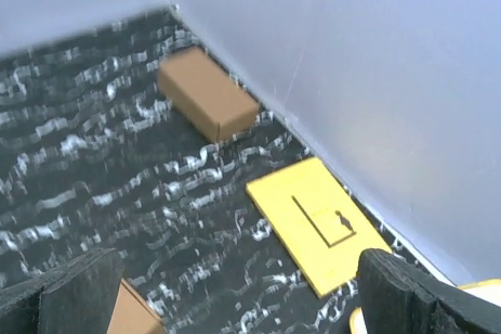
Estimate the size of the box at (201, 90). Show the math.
Real size ≈ 19.3 cm
Endpoints: (170, 58), (242, 131)
Apparent size = √((242 − 170)² + (131 − 58)²) = 103 px
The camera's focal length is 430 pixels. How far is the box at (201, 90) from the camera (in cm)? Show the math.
Depth = focal length × real size / apparent size = 430 × 19.3 / 103 = 80.6 cm
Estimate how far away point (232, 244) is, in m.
0.655
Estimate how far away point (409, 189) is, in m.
0.683
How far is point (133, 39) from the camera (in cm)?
87.2
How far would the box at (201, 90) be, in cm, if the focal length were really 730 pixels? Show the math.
Depth = focal length × real size / apparent size = 730 × 19.3 / 103 = 136.8 cm
